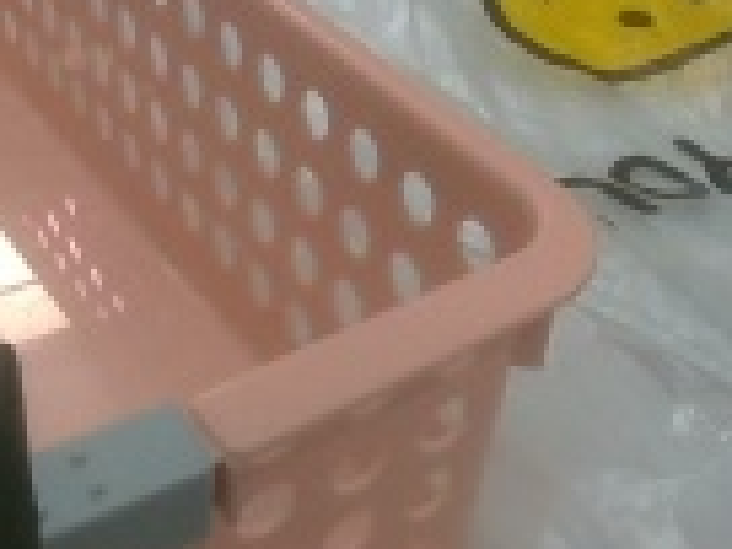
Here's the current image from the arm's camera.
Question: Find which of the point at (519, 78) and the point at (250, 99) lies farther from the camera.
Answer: I think the point at (519, 78).

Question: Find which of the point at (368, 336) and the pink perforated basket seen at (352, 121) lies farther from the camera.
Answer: I think the pink perforated basket seen at (352, 121).

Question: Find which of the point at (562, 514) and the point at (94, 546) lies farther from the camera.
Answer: I think the point at (562, 514).

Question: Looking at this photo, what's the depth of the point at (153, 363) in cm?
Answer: It's roughly 25.4 cm from the lens.

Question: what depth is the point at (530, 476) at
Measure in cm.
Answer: Estimated at 23.4 cm.

